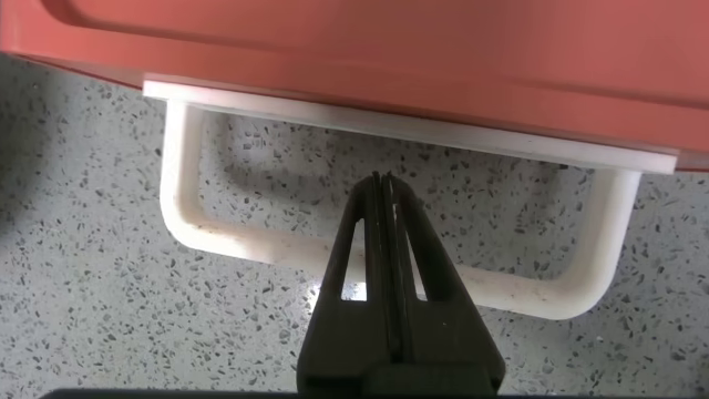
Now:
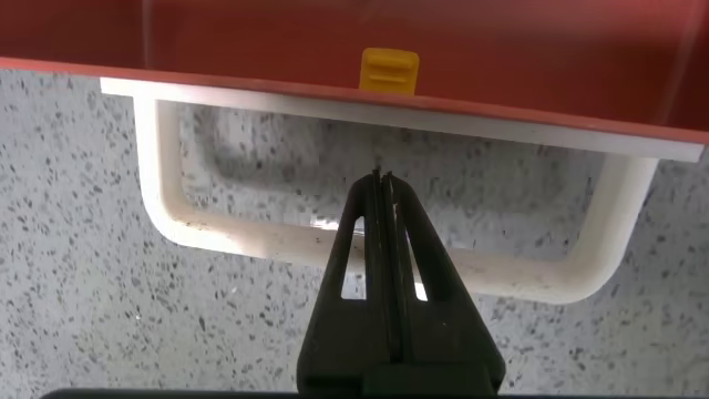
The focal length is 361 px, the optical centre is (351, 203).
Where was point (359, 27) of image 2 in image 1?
hidden
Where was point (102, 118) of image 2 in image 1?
[125, 278]
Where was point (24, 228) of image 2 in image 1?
[38, 368]
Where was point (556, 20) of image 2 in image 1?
[509, 234]
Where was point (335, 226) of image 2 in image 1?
hidden
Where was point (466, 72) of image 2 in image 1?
hidden
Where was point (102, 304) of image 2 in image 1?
out of view
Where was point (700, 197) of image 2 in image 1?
[643, 380]
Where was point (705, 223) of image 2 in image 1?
out of view
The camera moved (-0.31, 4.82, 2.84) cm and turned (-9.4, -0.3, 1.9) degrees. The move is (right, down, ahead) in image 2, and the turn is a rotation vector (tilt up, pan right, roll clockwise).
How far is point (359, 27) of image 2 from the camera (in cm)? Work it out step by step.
Match in image 1: hidden, so can't triangulate
Depth: about 12.8 cm
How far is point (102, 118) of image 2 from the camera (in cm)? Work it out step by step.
Match in image 1: (125, 278)
Lens distortion: small
Without the rotation = (125, 278) rotated by (9.4, 0.3, -1.9) degrees = (134, 225)
Disparity in y = 225 - 118 = 107 px
Pixels from centre = 225 - 203 = 22 px
Depth = (focal length * move down - pixels from centre * move ahead) / disparity = (361 * 4.82 - 22 * 2.84) / 107 = (1740.02 - 62.48) / 107 = 1677.54 / 107 = 15.7 cm
